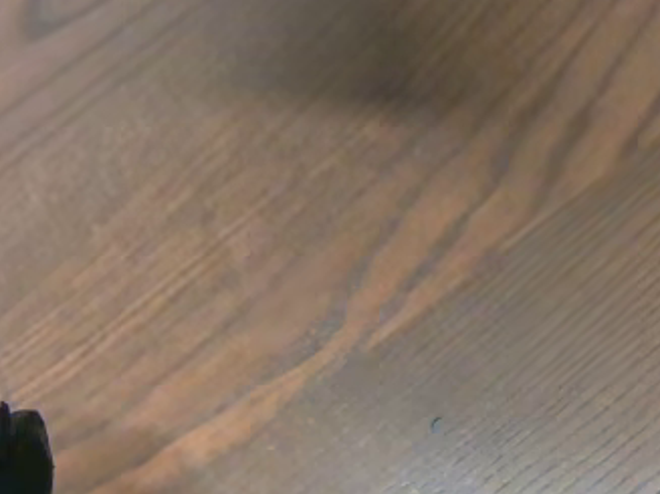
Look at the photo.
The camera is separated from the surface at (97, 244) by 13.7in.
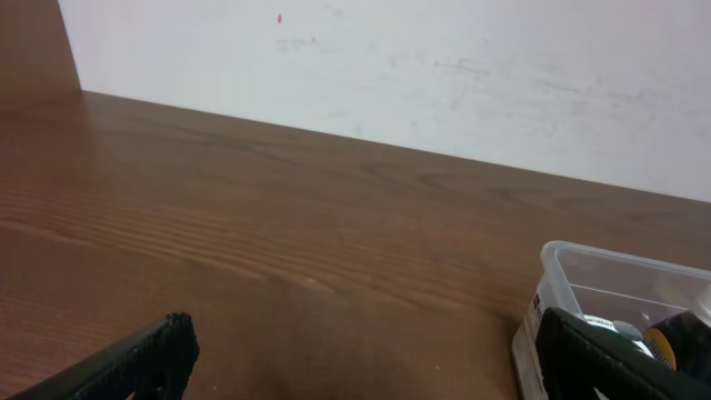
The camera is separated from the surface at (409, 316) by 12.2in.
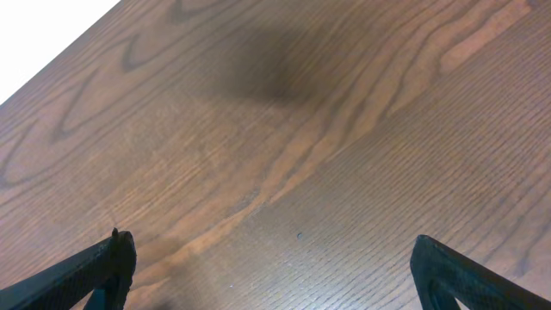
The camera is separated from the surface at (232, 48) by 13.2in.
